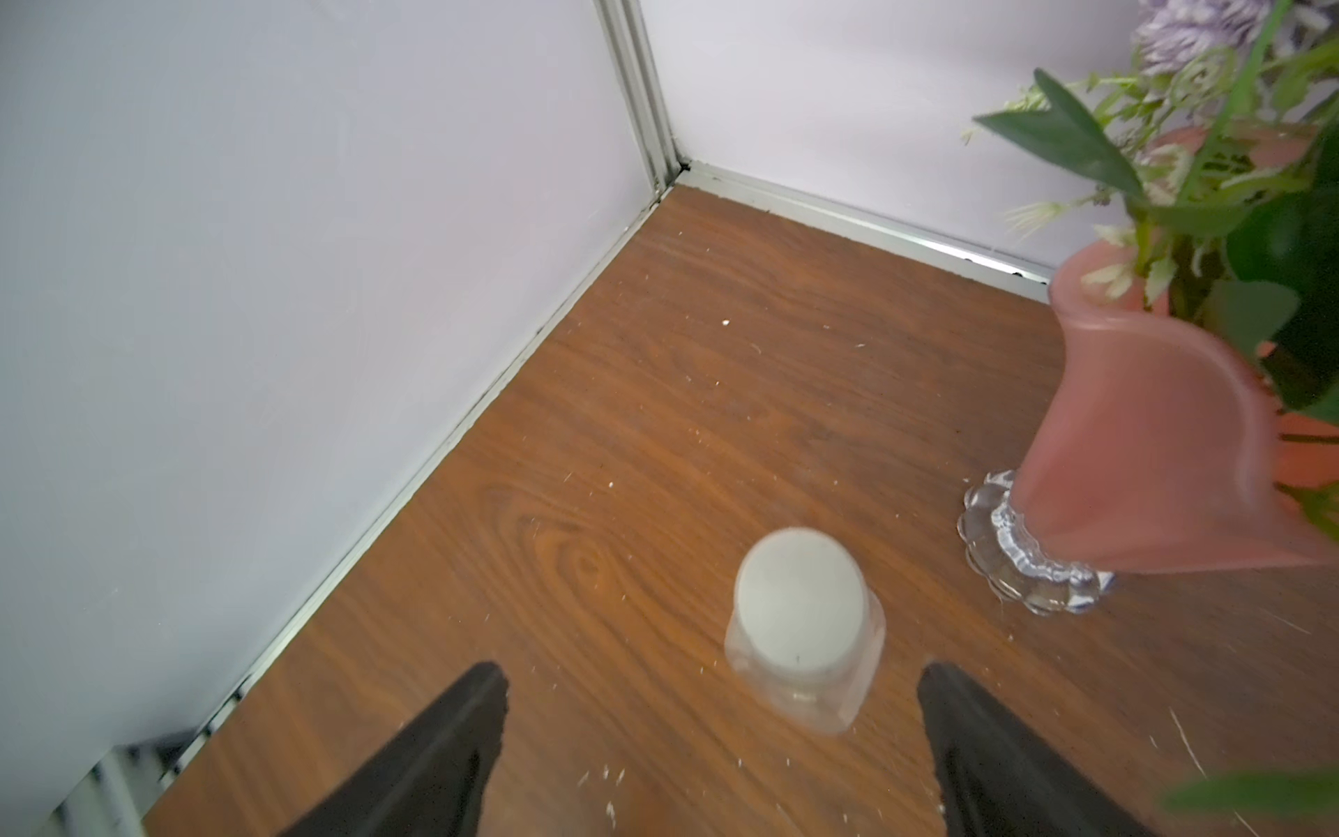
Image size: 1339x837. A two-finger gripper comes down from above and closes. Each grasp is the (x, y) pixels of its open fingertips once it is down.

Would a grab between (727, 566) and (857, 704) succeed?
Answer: Yes

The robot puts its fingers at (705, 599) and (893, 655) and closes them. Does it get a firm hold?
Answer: Yes

